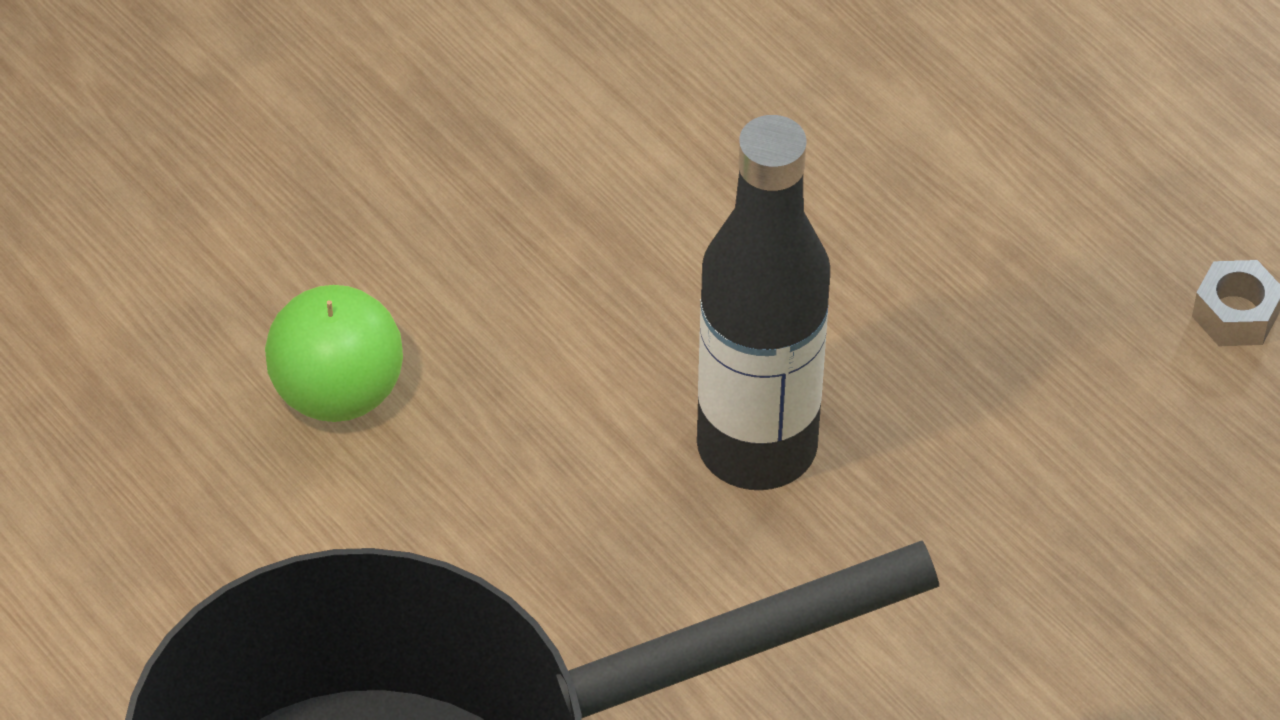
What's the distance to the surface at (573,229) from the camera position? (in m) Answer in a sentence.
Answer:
Seen from the camera, the surface at (573,229) lies at a depth of 2.03 m.
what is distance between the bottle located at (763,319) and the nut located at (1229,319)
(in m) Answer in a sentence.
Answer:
The 3D distance between the bottle located at (763,319) and the nut located at (1229,319) comes to 0.28 m.
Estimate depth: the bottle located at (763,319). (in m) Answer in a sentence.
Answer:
From the lens, the bottle located at (763,319) is about 1.82 m away.
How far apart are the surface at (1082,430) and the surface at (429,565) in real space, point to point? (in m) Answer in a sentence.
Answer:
The direct distance between the surface at (1082,430) and the surface at (429,565) works out to 0.37 m.
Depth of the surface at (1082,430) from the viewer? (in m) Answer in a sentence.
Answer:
Seen from the camera, the surface at (1082,430) lies at a depth of 1.95 m.
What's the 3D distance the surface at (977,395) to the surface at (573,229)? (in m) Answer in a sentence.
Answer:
Taking depth into account, the surface at (977,395) and the surface at (573,229) are 0.23 m apart.
